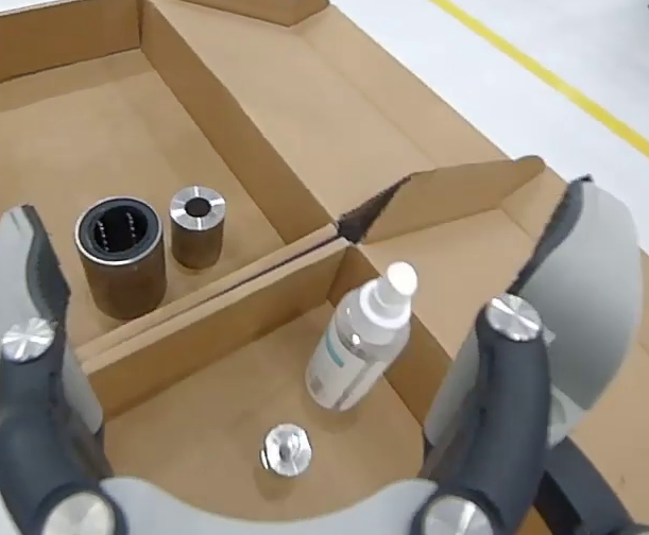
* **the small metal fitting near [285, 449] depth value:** 306 mm
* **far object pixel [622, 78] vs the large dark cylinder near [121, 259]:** pixel [622, 78]
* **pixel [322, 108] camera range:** 457 mm
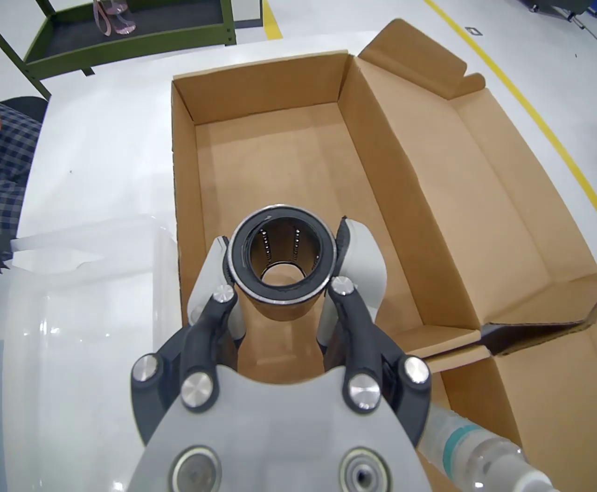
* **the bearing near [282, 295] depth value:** 97 mm
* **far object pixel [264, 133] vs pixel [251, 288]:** pixel [264, 133]
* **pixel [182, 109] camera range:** 256 mm
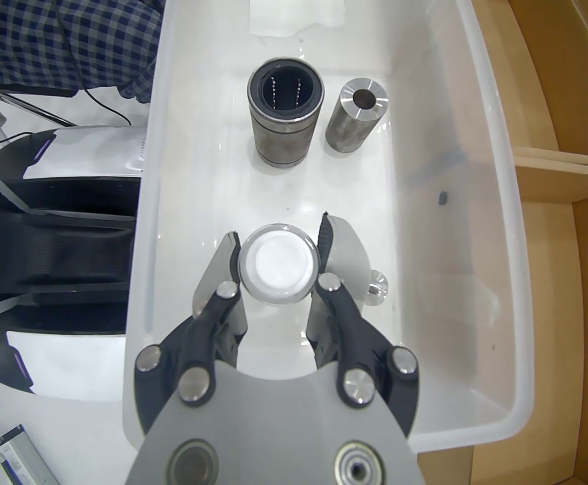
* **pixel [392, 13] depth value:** 162 mm
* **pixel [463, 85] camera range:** 130 mm
